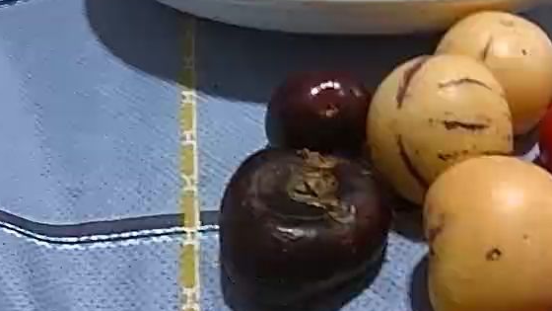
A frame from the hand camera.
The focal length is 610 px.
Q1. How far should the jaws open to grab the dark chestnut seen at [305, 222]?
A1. ~4.1 centimeters

